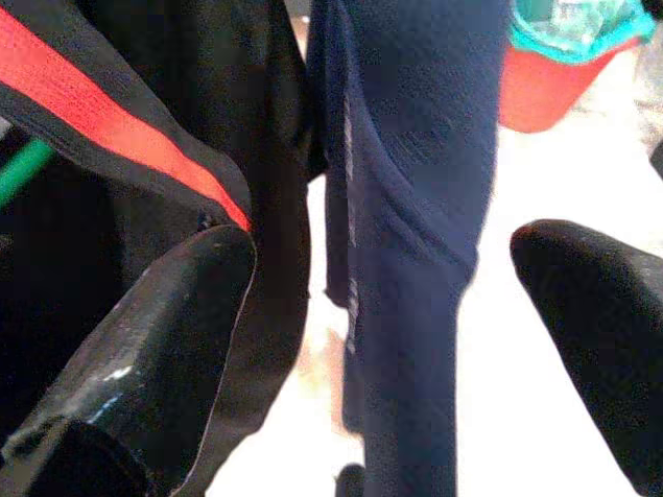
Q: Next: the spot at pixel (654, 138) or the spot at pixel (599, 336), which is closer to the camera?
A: the spot at pixel (599, 336)
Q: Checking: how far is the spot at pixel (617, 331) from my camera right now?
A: about 2.7 in
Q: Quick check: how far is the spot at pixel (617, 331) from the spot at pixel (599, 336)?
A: about 0.2 in
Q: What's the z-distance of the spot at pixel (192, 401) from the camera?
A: about 2.7 in
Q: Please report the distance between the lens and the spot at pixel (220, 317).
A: about 3.2 in
